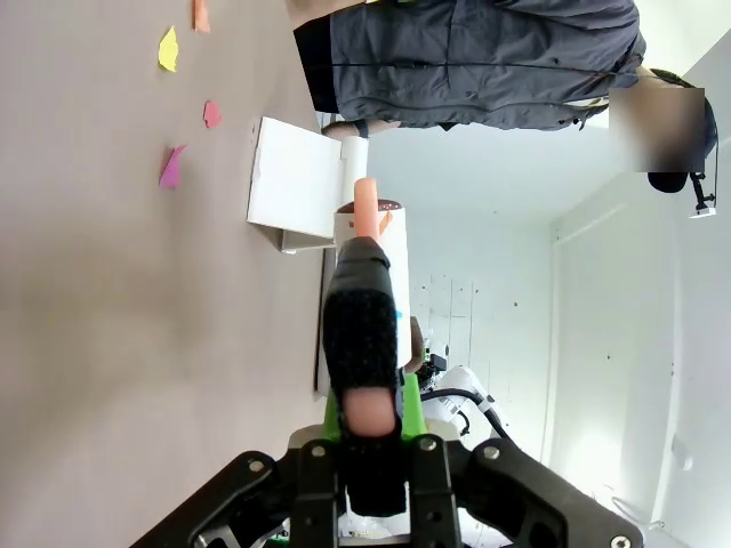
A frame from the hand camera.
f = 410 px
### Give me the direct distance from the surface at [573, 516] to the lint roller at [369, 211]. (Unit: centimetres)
11.7 centimetres.

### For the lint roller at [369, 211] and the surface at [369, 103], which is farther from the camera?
The surface at [369, 103].

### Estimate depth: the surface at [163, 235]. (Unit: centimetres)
21.0 centimetres.

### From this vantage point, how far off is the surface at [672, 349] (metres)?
2.151 metres.

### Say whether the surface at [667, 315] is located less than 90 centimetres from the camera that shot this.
No.

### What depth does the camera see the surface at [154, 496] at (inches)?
7.8 inches.

